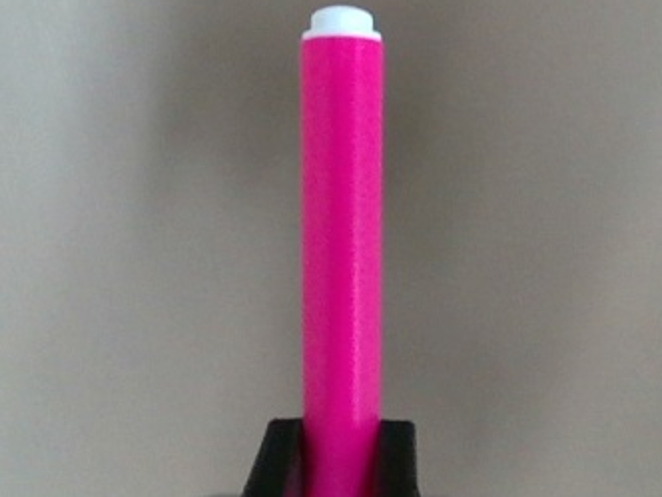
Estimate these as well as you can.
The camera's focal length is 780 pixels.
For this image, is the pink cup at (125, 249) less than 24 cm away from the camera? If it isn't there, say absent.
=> absent
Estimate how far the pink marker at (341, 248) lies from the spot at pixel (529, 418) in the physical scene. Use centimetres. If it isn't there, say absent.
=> 23.3 cm
